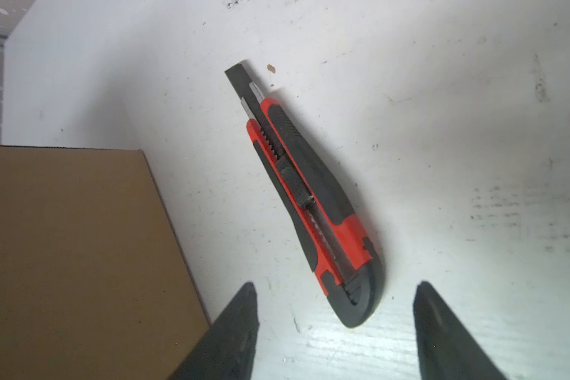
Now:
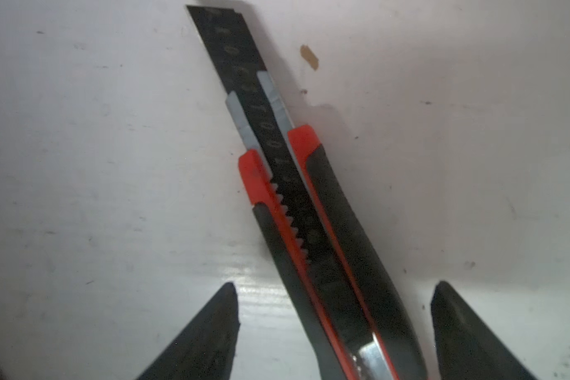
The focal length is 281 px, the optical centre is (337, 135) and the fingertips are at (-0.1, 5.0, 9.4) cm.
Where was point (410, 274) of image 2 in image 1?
[342, 164]
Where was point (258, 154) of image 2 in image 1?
[254, 120]
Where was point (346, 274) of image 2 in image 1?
[292, 162]
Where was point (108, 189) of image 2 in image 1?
[213, 164]
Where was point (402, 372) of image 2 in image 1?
[331, 214]
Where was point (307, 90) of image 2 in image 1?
[273, 84]
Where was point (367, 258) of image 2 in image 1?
[305, 153]
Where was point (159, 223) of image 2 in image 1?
[230, 174]
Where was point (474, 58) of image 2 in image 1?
[341, 27]
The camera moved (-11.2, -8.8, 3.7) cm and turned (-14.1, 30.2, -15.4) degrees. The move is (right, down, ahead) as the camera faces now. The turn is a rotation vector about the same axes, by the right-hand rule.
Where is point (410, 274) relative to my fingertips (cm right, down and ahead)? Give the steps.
Same point in image 1: (342, 164)
Lens distortion: small
Without the rotation = (342, 164) rotated by (14.1, -30.2, 15.4) degrees = (181, 70)
Disparity in x = 181 - 410 = -229 px
Pixels from centre = 181 - 337 = -156 px
Depth = (focal length * move right - pixels from centre * move ahead) / disparity = (281 * (-11.2) - (-156) * 3.7) / (-229) = (-3147.2 - (-577.2)) / (-229) = -2570 / (-229) = 11.2 cm
Right of the camera: about 2.9 cm
Down from the camera: about 5.2 cm
From the fingertips = (right, down, depth) - fingertips = (2.9, 5.2, 11.2) - (-0.1, 5.0, 9.4) = (3.0, 0.2, 1.8) cm
Would closing now pinch that exact spot? maybe
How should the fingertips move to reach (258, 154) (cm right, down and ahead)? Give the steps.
Same point in image 1: (254, 120)
Lens distortion: small
Without the rotation = (254, 120) rotated by (14.1, -30.2, 15.4) degrees = (50, -33)
Disparity in x = 50 - 258 = -208 px
Pixels from centre = 50 - 337 = -287 px
Depth = (focal length * move right - pixels from centre * move ahead) / disparity = (281 * (-11.2) - (-287) * 3.7) / (-208) = (-3147.2 - (-1061.9)) / (-208) = -2085.3 / (-208) = 10.0 cm
Right of the camera = (x - centre x) * depth / focal length = (258 - 337) * 10.0 / 281 = -2.8 cm
Down from the camera = (y - centre y) * depth / focal length = (154 - 135) * 10.0 / 281 = 0.7 cm
From the fingertips = (right, down, depth) - fingertips = (-2.8, 0.7, 10.0) - (-0.1, 5.0, 9.4) = (-2.7, -4.3, 0.6) cm
Would closing now pinch that exact spot? no
